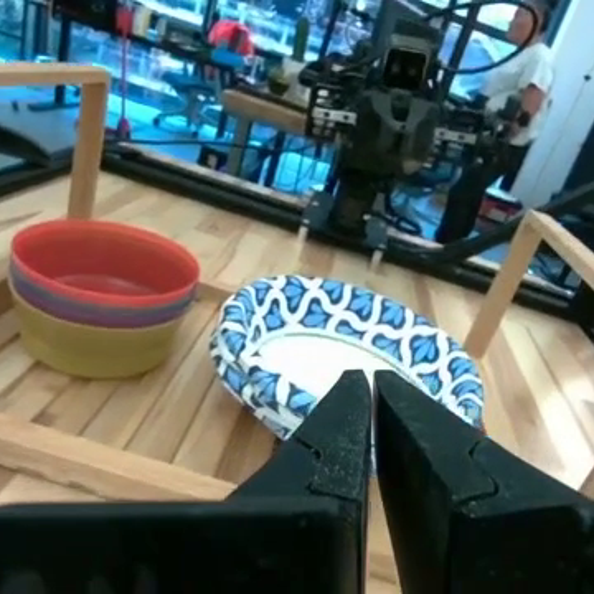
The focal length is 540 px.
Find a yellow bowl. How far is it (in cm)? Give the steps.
Location: (91, 352)
Edges: (19, 326), (167, 353)
Apparent size = √((167 − 19)² + (353 − 326)²) = 150 px
True size ≈ 9.4 cm
Depth = focal length × true size / apparent size = 540 × 9.4 / 150 = 33.8 cm
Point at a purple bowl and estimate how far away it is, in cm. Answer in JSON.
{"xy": [106, 315], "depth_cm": 32.4}
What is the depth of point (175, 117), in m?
4.714
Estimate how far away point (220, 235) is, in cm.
66.8
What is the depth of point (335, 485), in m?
0.061
